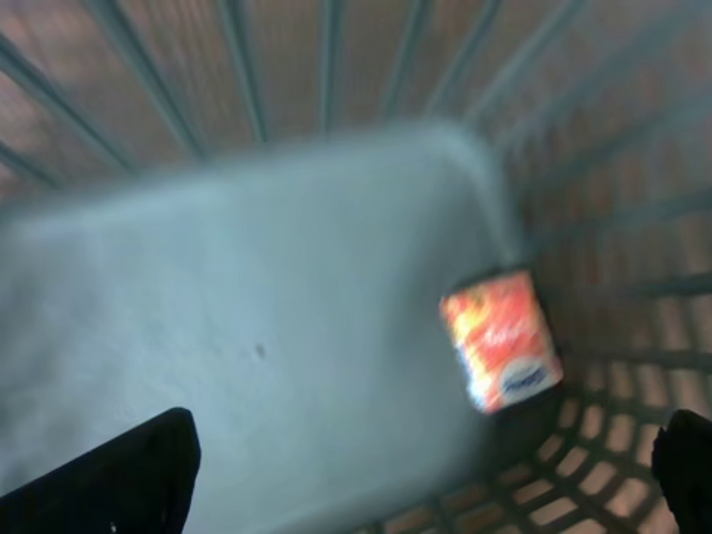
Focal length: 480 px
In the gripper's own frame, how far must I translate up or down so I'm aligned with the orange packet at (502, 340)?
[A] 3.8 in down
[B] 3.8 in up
[A]

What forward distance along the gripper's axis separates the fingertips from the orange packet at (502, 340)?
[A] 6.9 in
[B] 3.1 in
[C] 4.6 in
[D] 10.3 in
[A]

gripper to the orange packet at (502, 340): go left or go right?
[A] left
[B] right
[B]

